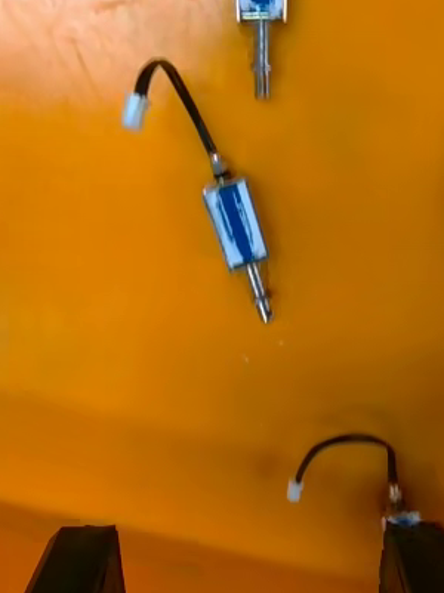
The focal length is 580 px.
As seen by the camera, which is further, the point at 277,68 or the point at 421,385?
the point at 421,385

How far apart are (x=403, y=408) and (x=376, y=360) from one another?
0.083 ft

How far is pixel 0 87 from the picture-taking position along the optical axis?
193 mm

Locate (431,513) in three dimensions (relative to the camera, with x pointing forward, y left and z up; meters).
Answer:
(0.250, -0.091, -0.094)

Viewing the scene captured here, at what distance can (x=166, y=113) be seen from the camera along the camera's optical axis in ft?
0.64

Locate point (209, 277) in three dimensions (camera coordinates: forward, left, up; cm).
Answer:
(21.5, 0.4, 0.7)

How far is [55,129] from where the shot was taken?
0.20m

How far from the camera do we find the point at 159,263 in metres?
0.21

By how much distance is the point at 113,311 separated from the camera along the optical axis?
0.22 m

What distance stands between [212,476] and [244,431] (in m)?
0.03

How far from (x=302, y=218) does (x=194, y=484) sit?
4.78 inches

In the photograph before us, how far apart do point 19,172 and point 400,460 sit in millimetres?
186

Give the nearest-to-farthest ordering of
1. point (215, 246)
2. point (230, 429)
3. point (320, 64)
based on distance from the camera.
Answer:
point (320, 64), point (215, 246), point (230, 429)

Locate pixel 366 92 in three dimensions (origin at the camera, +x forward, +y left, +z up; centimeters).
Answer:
(19.0, -4.8, 6.9)

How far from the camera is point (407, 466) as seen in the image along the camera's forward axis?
0.24m

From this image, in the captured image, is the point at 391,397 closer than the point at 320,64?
No

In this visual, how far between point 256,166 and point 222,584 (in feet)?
0.57

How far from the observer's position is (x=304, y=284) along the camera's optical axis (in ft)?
0.70

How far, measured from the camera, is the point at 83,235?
0.691 ft

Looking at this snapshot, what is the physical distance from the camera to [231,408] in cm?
23.4

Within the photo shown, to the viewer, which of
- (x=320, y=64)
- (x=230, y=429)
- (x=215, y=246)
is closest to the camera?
(x=320, y=64)

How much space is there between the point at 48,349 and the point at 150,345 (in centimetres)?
3.9

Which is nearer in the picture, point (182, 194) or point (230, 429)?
point (182, 194)
